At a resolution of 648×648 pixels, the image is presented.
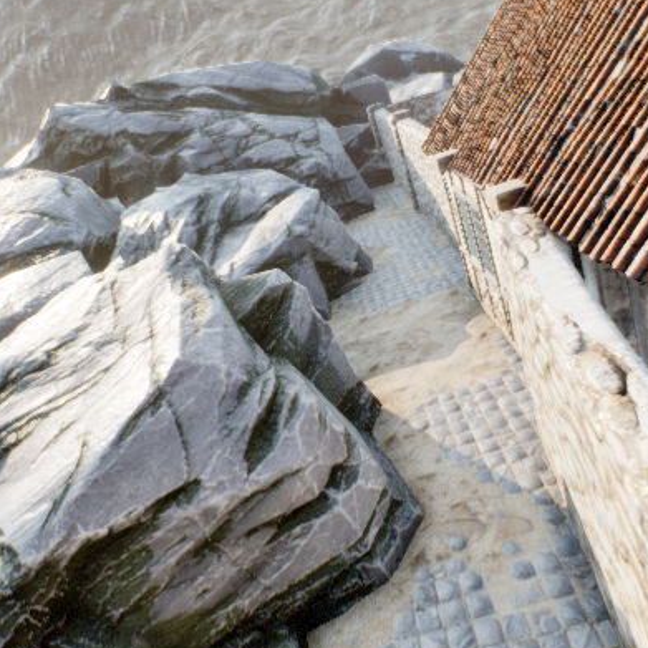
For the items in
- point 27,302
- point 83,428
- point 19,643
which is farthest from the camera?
point 27,302

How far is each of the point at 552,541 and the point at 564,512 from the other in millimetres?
382

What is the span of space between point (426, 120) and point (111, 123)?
12.7 m

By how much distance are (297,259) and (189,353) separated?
7119 mm

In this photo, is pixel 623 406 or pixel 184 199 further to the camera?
pixel 184 199

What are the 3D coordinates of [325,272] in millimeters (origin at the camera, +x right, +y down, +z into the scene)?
(27, -1318, 12769)

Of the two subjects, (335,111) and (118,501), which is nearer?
(118,501)

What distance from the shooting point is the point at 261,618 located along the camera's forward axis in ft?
18.3

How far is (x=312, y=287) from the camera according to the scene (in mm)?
11905

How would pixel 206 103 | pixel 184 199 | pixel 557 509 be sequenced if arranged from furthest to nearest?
pixel 206 103 → pixel 184 199 → pixel 557 509

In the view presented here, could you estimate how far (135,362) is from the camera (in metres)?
5.62

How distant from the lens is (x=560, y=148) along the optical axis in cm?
557

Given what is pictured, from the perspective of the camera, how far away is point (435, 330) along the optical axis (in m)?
10.2

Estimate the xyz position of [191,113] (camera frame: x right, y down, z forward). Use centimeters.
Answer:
(-532, -847, 2011)

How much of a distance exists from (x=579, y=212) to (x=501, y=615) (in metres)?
3.77

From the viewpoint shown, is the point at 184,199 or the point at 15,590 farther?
the point at 184,199

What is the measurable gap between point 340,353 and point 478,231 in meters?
3.04

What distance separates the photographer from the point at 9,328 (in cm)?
836

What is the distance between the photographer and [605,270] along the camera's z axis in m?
4.81

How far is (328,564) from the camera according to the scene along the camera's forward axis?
569 cm

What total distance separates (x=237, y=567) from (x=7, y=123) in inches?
3368

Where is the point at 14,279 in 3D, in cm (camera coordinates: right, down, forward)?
(-589, -90, 996)

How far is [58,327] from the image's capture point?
6812mm
